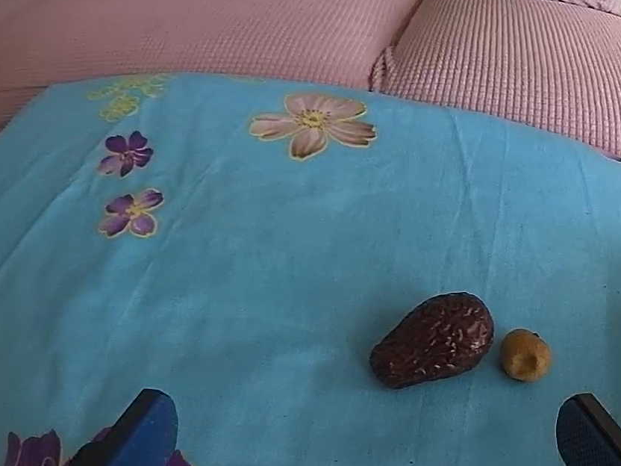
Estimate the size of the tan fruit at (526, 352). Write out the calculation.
Physical size: about 2.2 cm
Edge pixels: (506, 373), (541, 339)
Size in pixels = sqrt((541 - 506)^2 + (373 - 339)^2) = 49 px
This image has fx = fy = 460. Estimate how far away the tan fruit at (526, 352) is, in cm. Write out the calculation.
Depth = focal length * physical size / size in pixels = 460 * 2.2 / 49 = 20.7 cm
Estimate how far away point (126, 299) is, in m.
0.22
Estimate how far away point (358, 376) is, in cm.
20.2
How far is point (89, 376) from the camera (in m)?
0.19
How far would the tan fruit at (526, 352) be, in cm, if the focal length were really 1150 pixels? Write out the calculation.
Depth = focal length * physical size / size in pixels = 1150 * 2.2 / 49 = 51.6 cm
